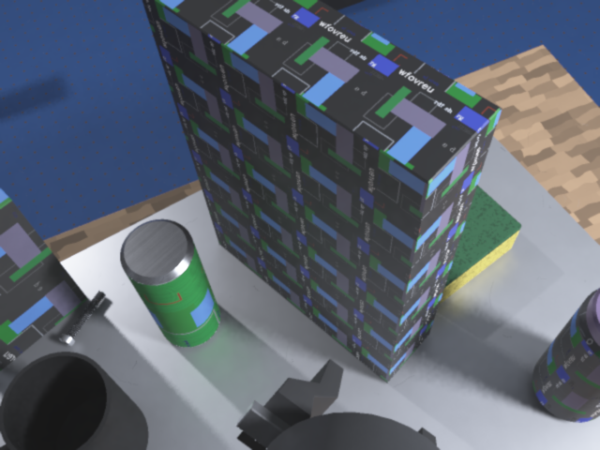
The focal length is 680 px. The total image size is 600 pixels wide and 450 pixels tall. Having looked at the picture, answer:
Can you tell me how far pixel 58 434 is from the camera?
0.546m

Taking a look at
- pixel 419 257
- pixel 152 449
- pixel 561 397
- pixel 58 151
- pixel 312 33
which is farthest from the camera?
pixel 58 151

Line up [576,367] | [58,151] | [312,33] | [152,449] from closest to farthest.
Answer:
[312,33], [576,367], [152,449], [58,151]

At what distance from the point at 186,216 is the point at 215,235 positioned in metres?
0.037

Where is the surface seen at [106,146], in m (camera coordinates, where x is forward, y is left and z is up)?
(1.725, 0.493, 0.199)

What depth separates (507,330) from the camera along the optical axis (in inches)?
22.68

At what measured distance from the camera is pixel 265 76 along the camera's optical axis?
341mm

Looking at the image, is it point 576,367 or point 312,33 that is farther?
point 576,367

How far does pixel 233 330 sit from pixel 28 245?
0.183 metres

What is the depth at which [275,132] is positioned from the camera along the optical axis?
0.378 m

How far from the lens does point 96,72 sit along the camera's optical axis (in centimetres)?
185.5

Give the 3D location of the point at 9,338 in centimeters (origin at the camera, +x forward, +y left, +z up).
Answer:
(56.1, 24.0, -9.4)

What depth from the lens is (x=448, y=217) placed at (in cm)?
37.0

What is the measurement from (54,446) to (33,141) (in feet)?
4.469

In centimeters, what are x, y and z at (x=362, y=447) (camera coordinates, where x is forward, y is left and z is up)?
(21.8, -2.0, -7.2)

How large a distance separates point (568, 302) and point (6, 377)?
0.487 m

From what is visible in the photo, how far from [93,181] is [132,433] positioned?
4.128ft

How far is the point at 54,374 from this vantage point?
497mm

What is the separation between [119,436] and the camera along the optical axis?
0.479m

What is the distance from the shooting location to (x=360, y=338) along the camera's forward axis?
1.726 feet

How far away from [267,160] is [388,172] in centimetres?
11.3

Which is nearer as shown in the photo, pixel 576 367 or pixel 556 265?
pixel 576 367
